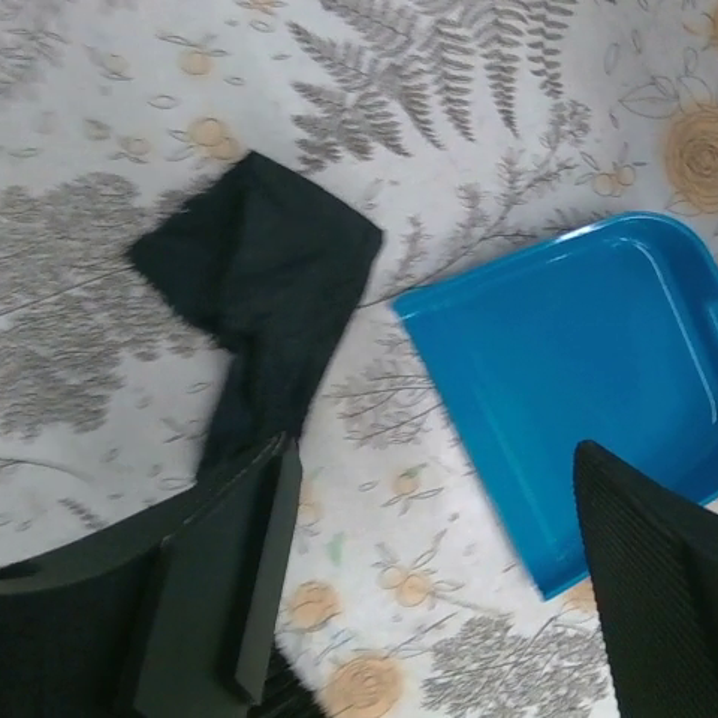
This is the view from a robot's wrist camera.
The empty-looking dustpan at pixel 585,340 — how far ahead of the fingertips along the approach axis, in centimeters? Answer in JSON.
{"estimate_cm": 9.0}

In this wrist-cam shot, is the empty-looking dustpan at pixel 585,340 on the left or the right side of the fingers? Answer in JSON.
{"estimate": "right"}

